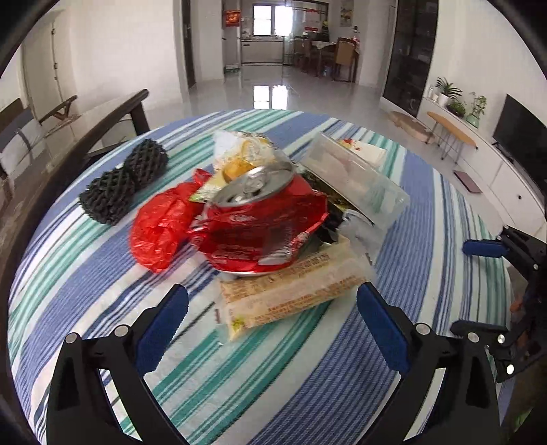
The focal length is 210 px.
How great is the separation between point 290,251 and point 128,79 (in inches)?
104.95

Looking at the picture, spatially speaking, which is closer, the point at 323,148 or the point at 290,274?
the point at 290,274

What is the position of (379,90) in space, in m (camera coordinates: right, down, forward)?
(1.949, -2.566, 2.882)

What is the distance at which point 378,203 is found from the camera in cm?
13.3

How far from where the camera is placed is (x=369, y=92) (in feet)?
8.664

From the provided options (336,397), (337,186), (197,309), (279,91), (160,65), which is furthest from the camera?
(279,91)

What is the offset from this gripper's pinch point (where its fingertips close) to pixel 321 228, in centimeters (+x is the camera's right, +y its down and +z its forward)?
(3.1, -3.5, 0.4)

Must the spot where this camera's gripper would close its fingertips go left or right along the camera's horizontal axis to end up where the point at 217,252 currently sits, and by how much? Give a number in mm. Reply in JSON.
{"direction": "left", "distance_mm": 32}

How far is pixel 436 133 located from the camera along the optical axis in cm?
147.7

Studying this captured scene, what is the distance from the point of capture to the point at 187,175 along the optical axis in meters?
0.213

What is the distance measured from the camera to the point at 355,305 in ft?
0.414

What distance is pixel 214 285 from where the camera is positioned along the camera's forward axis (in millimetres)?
134

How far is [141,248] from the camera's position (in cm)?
12.6

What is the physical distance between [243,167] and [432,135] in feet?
7.458

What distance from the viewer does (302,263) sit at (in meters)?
0.116

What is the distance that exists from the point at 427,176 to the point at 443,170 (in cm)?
150.1

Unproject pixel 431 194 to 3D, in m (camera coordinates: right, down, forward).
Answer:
(0.202, -0.045, 0.211)

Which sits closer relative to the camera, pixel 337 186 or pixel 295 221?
pixel 295 221

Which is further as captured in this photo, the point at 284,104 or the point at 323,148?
the point at 284,104

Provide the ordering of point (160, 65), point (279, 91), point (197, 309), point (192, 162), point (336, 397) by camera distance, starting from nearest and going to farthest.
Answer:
point (336, 397), point (197, 309), point (192, 162), point (160, 65), point (279, 91)

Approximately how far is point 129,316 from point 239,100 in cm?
228.3

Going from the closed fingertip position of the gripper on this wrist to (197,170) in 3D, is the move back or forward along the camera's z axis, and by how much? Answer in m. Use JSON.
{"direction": "forward", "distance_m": 0.031}

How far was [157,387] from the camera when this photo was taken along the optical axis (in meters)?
0.085

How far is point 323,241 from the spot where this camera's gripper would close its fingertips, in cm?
4.2

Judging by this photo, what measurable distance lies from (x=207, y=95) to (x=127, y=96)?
2.008 meters

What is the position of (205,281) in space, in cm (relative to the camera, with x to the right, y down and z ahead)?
(-4.7, 3.5, 13.5)

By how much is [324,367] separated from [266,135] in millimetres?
283
